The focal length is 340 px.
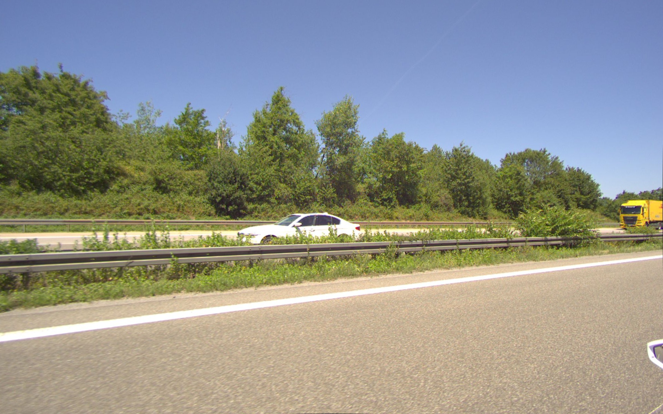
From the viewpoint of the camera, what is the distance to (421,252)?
9939mm

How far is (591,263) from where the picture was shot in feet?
33.6

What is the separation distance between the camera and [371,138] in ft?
152

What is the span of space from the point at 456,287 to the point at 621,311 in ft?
8.14

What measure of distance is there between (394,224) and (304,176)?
65.9 ft

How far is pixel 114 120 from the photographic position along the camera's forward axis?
30694 millimetres

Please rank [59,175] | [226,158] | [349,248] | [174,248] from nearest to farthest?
[174,248], [349,248], [59,175], [226,158]

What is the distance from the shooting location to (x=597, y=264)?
10.2 meters

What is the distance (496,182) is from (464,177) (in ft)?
30.6

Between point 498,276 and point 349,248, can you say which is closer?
point 498,276

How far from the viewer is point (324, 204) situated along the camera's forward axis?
114 feet

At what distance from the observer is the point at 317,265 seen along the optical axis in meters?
7.97

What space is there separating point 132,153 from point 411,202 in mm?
29990

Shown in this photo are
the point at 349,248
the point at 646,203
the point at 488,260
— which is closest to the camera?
the point at 349,248

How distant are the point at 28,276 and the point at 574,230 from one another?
17.9 meters

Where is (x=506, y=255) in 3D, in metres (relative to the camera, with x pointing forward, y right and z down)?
(11.19, 5.67, 1.45)

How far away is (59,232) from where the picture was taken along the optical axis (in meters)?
18.2

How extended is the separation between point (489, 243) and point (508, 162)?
46764 mm

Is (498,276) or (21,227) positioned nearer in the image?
(498,276)

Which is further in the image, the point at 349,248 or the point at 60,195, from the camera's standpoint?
the point at 60,195

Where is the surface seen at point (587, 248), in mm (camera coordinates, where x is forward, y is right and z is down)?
(13765, 10245, 1527)

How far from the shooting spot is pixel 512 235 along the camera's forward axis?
12.6m

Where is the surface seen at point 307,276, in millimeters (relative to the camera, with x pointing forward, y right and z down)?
(7333, -583, 1380)
